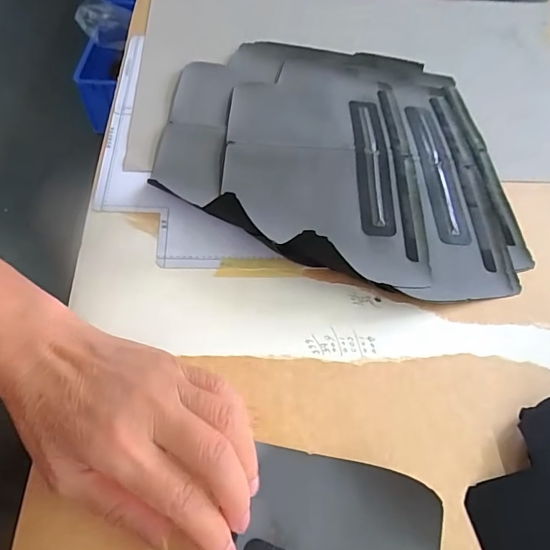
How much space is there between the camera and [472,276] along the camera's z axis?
357 mm

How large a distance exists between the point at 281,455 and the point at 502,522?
0.440 feet

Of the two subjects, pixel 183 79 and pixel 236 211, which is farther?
pixel 183 79

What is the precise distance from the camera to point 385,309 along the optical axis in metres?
0.34

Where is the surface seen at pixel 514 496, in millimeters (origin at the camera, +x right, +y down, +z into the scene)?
(142, 131, 259)

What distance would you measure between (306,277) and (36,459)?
21.1 cm

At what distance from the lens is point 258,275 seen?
13.44 inches

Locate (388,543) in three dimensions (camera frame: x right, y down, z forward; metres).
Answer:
(0.065, 0.154, 0.252)

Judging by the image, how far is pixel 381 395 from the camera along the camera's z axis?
297 mm

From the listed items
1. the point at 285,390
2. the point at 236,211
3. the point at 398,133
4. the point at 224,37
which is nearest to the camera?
the point at 285,390

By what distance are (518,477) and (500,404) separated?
0.162 feet

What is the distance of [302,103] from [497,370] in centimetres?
30.6

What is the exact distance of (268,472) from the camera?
0.27m

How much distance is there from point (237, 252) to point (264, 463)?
6.23 inches

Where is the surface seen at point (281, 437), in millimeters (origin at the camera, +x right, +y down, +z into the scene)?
(4, 102, 274)

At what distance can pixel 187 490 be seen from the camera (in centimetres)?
20.6

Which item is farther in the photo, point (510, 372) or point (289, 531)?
point (510, 372)

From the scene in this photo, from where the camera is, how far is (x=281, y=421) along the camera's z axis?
280mm

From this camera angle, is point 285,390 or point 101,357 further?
point 285,390

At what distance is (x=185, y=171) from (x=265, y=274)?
125 millimetres

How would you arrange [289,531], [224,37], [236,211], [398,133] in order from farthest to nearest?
[224,37] > [398,133] > [236,211] > [289,531]

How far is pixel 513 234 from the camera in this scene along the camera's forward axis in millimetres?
384

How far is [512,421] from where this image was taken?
0.961ft
